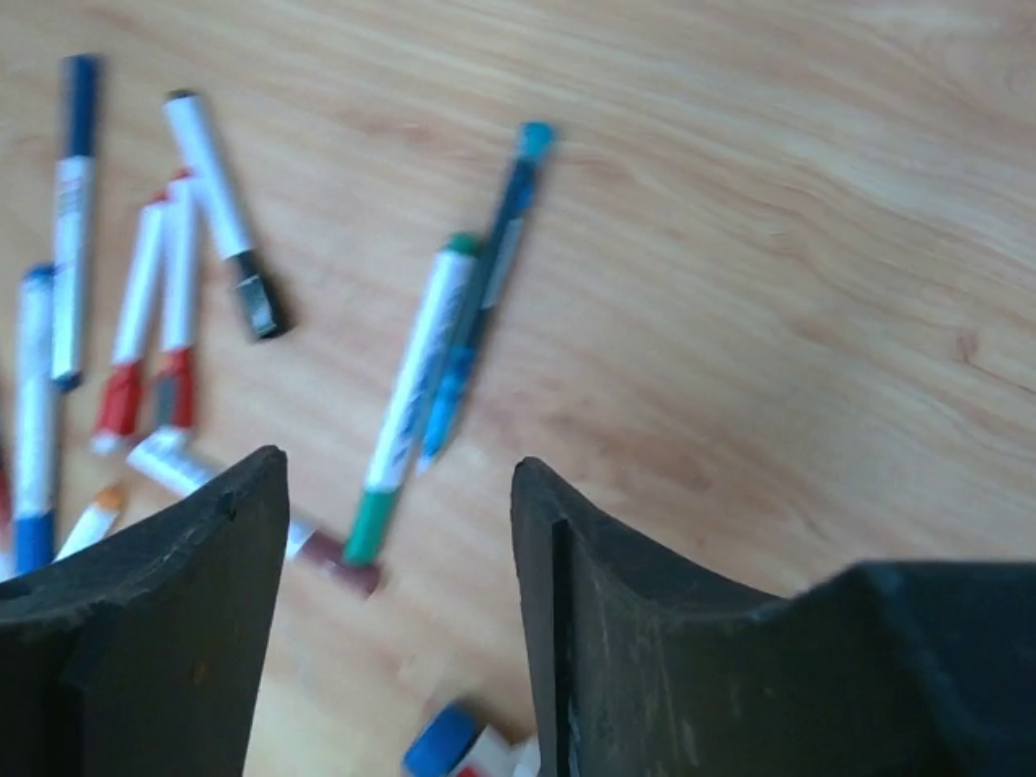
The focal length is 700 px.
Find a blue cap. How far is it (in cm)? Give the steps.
Position in the image: (81, 65)
Opposite edges: (82, 54), (82, 156)
Size in the image = 156 − 54 = 102 px
Physical size ≈ 4.1 cm
Depth = focal length × physical size / size in the image = 700 × 4.1 / 102 = 28.1 cm
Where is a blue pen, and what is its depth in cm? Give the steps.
Position in the image: (534, 138)
Opposite edges: (425, 468), (541, 123)
Size in the image = √((541 − 425)² + (468 − 123)²) = 364 px
Physical size ≈ 12.0 cm
Depth = focal length × physical size / size in the image = 700 × 12.0 / 364 = 23.1 cm
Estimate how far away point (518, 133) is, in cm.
22.7
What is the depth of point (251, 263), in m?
0.262
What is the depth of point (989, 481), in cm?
18.7
